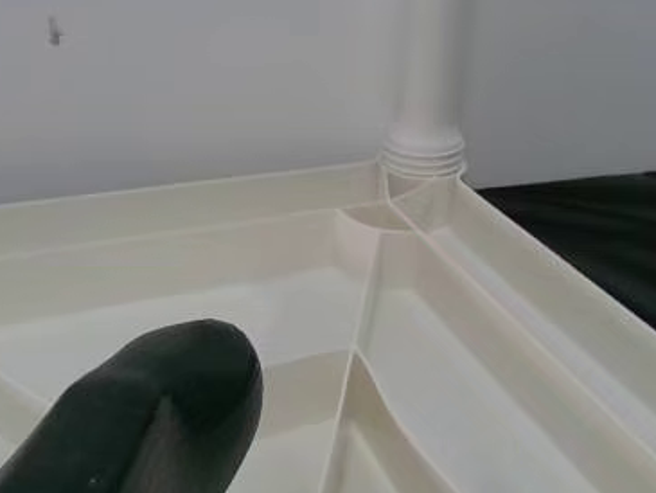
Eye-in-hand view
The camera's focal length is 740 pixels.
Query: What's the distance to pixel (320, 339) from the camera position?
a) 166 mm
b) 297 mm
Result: b
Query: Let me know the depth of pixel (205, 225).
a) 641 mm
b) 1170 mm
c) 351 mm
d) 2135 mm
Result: c
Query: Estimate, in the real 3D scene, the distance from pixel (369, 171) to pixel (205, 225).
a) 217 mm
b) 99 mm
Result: b
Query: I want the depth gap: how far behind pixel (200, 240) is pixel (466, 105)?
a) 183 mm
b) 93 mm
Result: b
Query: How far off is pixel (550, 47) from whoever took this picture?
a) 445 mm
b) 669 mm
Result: a
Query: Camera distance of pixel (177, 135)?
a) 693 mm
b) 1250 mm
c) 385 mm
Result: c
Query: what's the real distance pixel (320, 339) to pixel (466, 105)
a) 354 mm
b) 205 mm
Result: b
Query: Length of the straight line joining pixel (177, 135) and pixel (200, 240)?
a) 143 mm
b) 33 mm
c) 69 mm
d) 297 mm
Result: c
